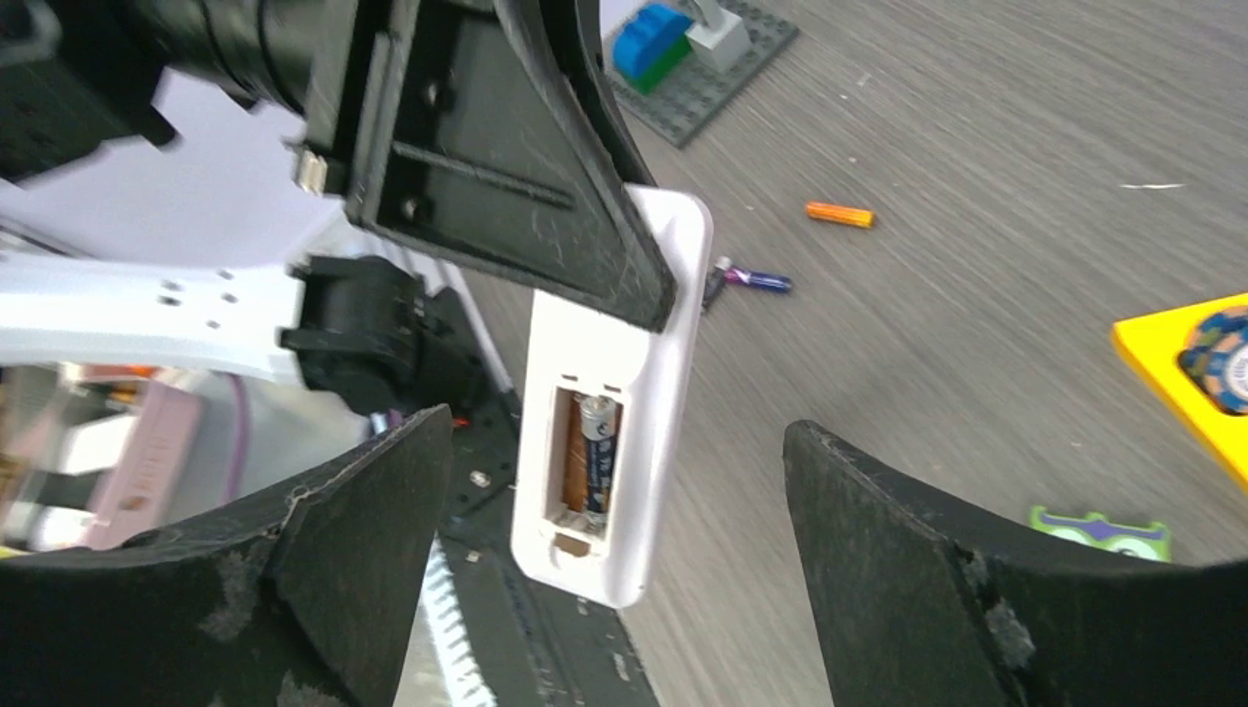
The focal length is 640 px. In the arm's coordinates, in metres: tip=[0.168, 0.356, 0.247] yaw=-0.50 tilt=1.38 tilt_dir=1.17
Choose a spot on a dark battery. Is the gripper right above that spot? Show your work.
Dark battery: pixel (599, 408)
Where the gripper would land: (820, 569)
Gap right in the picture ~ -0.019 m
Gap up in the picture ~ 0.019 m
Picture right, in the arm's axes = (cos(yaw), sin(yaw)) = (cos(-0.50), sin(-0.50)) = (0.878, -0.479)
Picture up, in the arm's axes = (-sin(yaw), cos(yaw)) = (0.479, 0.878)
Move = gap right * picture right + gap up * picture up = -0.019 * (0.878, -0.479) + 0.019 * (0.479, 0.878) = (-0.008, 0.026) m
New position = tip + move = (0.168, 0.356) + (-0.008, 0.026) = (0.160, 0.382) m
Length of the move = sqrt((-0.008)**2 + 0.026**2) = 0.027 m
Lined up (within 0.02 m)? 0.027 >= 0.02, so no
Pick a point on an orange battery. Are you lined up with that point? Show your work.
Orange battery: pixel (824, 212)
Where the gripper would land: (820, 569)
Gap right in the picture ~ 0.034 m
Gap up in the picture ~ 0.215 m
Picture right, in the arm's axes = (cos(yaw), sin(yaw)) = (cos(-0.50), sin(-0.50)) = (0.878, -0.479)
Picture up, in the arm's axes = (-sin(yaw), cos(yaw)) = (0.479, 0.878)
Move = gap right * picture right + gap up * picture up = 0.034 * (0.878, -0.479) + 0.215 * (0.479, 0.878) = (0.133, 0.172) m
New position = tip + move = (0.168, 0.356) + (0.133, 0.172) = (0.301, 0.528) m
Length of the move = sqrt(0.133**2 + 0.172**2) = 0.217 m
Lined up (within 0.02 m)? 0.217 >= 0.02, so no
